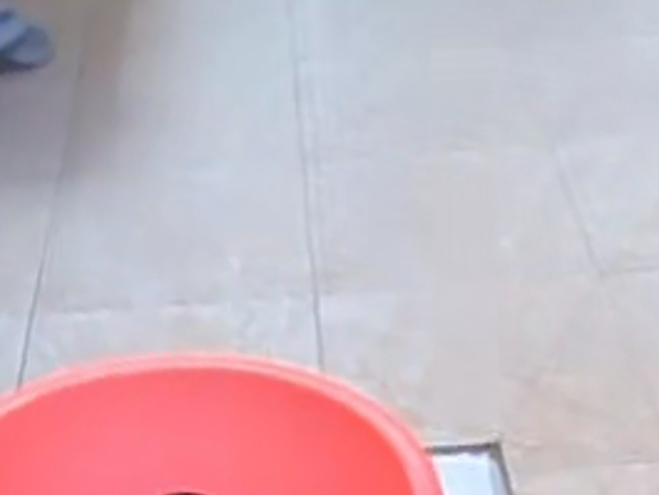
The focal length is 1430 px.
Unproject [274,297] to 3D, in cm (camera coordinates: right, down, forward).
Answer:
(-5.5, 5.0, 144.0)

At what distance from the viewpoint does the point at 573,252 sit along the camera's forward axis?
1.502 meters

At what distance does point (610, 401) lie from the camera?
1.354m

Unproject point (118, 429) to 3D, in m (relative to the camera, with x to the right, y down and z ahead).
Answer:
(-0.133, 0.114, 0.895)

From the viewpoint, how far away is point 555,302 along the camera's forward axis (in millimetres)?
1443

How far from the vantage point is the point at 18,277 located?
4.879 feet

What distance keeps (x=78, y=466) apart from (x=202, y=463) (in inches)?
3.13

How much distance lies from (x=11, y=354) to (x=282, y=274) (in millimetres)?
289

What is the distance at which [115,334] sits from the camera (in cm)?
146.5

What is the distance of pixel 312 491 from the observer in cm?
91.4

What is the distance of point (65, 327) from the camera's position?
1.463m

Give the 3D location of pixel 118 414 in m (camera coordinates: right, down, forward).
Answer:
(-0.133, 0.104, 0.891)

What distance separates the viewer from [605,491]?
1189 millimetres

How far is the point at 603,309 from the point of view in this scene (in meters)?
1.445

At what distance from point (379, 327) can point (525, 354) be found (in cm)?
14.3
